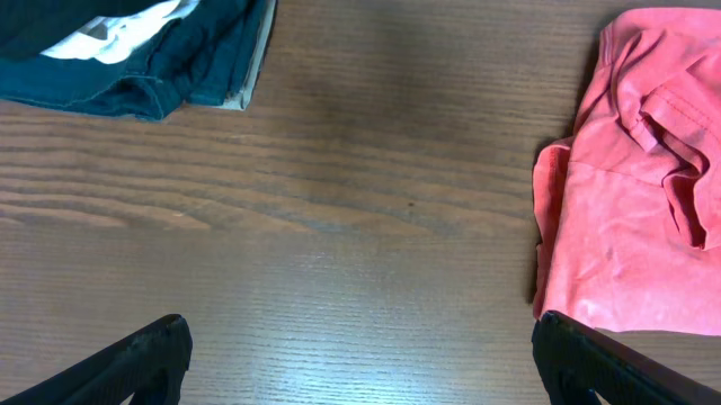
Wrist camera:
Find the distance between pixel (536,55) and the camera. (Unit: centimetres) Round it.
approximately 29 cm
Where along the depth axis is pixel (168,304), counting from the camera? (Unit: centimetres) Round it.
approximately 26 cm
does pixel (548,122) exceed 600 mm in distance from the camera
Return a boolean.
false
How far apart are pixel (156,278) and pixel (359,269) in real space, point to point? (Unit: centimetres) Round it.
approximately 15 cm
